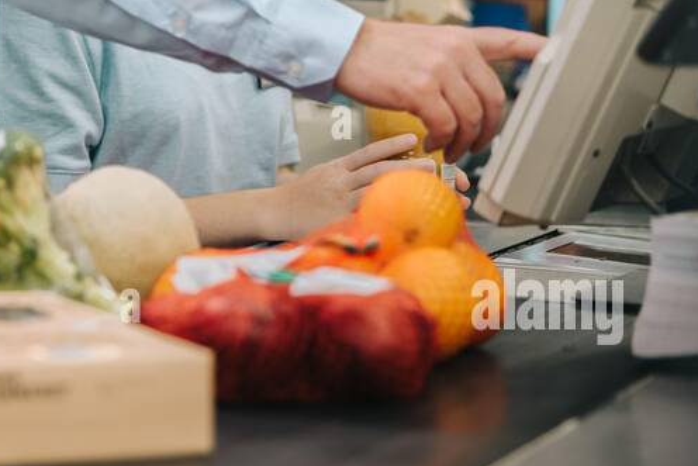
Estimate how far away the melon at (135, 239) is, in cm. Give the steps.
Opposite edges: (72, 181), (159, 278)
Real size ≈ 12.5 cm
Apparent size = √((159 − 72)² + (278 − 181)²) = 130 px
Focal length ≈ 1570 px
Distance from the camera = focal length × real size / apparent size = 1570 × 12.5 / 130 = 151.0 cm
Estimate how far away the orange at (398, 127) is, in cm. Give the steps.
Opposite edges: (364, 126), (443, 153)
Real size ≈ 14.5 cm
Apparent size = √((443 − 364)² + (153 − 126)²) = 83 px
Distance from the camera = focal length × real size / apparent size = 1570 × 14.5 / 83 = 274.3 cm
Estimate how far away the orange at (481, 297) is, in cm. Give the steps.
Opposite edges: (467, 239), (488, 338)
Real size ≈ 9.9 cm
Apparent size = √((488 − 467)² + (338 − 239)²) = 101 px
Distance from the camera = focal length × real size / apparent size = 1570 × 9.9 / 101 = 153.9 cm
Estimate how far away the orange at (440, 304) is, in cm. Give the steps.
Opposite edges: (411, 249), (474, 342)
Real size ≈ 10.5 cm
Apparent size = √((474 − 411)² + (342 − 249)²) = 112 px
Distance from the camera = focal length × real size / apparent size = 1570 × 10.5 / 112 = 147.2 cm
